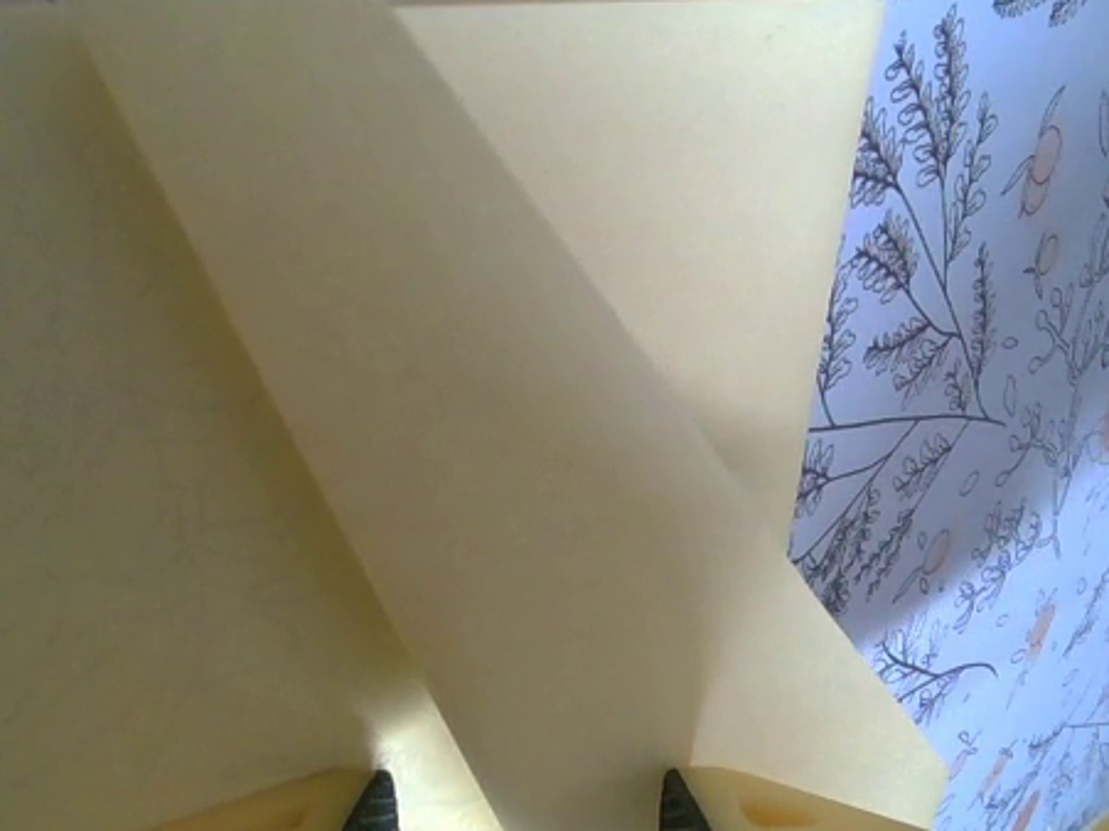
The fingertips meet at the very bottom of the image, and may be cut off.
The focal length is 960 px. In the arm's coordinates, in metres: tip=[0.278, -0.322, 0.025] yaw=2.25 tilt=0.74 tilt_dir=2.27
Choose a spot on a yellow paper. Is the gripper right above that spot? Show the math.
Yellow paper: pixel (677, 136)
Where the gripper would land: (508, 795)
Error right in the image ~ 0.028 m
Error up in the image ~ 0.060 m
Image right, in the arm's axes = (cos(yaw), sin(yaw)) = (cos(2.25), sin(2.25)) = (-0.628, 0.778)
Image up, in the arm's axes = (-sin(yaw), cos(yaw)) = (-0.778, -0.628)
Move = error right * image right + error up * image up = 0.028 * (-0.628, 0.778) + 0.060 * (-0.778, -0.628) = (-0.064, -0.016) m
Target = tip + move = (0.278, -0.322) + (-0.064, -0.016) = (0.214, -0.338) m
Length of the move = sqrt((-0.064)**2 + (-0.016)**2) = 0.066 m
Lined up (within 0.02 m)? 0.066 >= 0.02, so no
